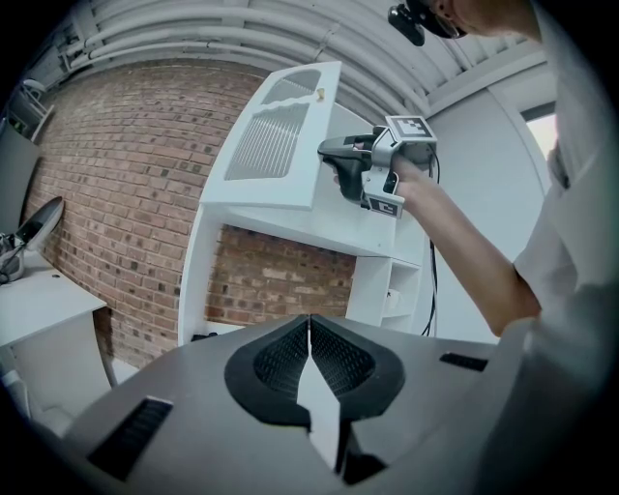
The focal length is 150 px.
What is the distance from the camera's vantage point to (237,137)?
1.154 ft

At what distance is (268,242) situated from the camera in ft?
2.28

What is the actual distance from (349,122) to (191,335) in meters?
1.13

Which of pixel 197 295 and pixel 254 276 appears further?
pixel 254 276

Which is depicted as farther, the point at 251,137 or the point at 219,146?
the point at 219,146

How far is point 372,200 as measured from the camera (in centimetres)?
20.2

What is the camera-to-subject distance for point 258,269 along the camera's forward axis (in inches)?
26.59

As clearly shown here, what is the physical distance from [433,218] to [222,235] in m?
0.72

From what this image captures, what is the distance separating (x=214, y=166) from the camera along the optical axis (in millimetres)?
328

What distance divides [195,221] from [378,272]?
2.320 ft

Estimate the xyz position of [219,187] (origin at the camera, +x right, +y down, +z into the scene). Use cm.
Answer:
(-23.2, -15.1, 33.1)

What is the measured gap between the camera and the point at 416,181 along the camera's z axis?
17.5 centimetres

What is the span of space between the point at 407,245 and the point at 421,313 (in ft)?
1.50

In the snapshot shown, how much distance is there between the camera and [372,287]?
634 millimetres

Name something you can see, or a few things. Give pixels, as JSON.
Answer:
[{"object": "red brick wall", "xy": [127, 192]}]

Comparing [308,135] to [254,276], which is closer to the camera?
[308,135]

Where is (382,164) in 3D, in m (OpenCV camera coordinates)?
(0.105, -0.114, 0.179)

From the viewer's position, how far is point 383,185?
18.0 cm
